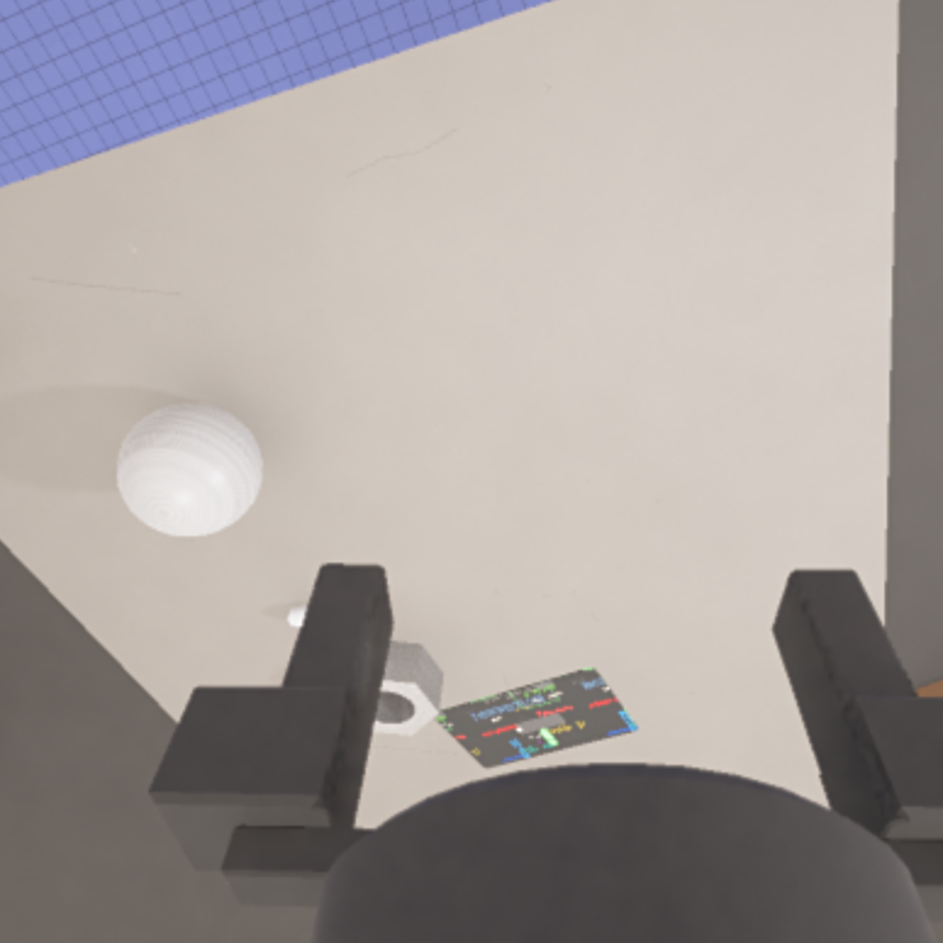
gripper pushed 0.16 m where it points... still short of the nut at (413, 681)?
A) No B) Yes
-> A
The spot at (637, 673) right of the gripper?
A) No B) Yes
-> B
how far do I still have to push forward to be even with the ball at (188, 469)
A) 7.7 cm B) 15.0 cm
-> A
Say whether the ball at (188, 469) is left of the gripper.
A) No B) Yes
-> B
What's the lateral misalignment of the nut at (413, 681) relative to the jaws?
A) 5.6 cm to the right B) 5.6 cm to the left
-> B
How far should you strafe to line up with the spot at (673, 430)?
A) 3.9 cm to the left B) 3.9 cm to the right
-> B
